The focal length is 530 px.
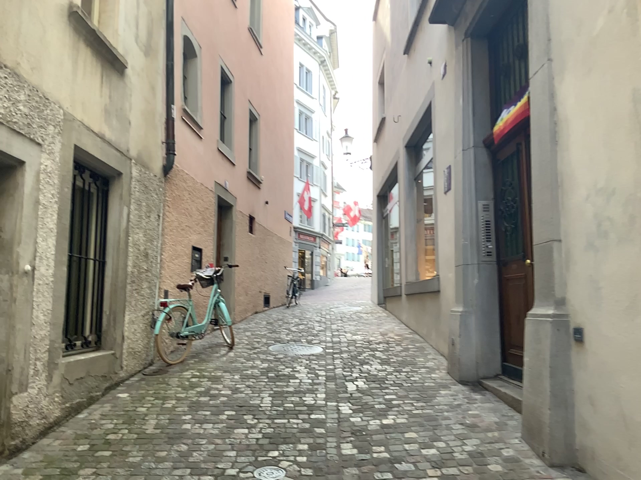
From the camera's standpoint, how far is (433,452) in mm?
3312

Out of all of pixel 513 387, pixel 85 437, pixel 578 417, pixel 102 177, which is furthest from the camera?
pixel 102 177

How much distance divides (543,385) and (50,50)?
3962 mm

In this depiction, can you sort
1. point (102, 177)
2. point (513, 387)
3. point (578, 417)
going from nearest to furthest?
point (578, 417), point (513, 387), point (102, 177)

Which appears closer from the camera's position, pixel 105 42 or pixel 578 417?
pixel 578 417

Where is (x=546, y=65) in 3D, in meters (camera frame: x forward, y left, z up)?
(3.53, -1.52, 1.16)

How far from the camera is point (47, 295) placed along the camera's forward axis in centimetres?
378

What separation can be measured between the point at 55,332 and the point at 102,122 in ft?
6.20

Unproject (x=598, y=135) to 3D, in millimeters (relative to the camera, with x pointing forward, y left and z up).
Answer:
(2861, -1518, 565)

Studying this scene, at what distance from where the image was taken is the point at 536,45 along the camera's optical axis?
12.1 feet

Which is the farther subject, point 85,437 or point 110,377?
point 110,377

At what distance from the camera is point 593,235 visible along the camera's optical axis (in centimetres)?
292

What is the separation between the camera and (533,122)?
3645mm

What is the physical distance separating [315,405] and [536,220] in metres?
2.28

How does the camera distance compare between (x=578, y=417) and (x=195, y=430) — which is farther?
(x=195, y=430)

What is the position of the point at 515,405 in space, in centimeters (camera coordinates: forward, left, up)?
(422, -158, -130)

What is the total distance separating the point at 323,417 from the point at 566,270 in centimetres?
206

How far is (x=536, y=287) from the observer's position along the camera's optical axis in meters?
3.51

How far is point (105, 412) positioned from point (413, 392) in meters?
2.57

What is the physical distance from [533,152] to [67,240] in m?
3.51

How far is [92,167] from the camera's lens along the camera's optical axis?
4.61 meters

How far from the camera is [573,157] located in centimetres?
319

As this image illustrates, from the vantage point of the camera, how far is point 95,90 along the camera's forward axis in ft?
14.9
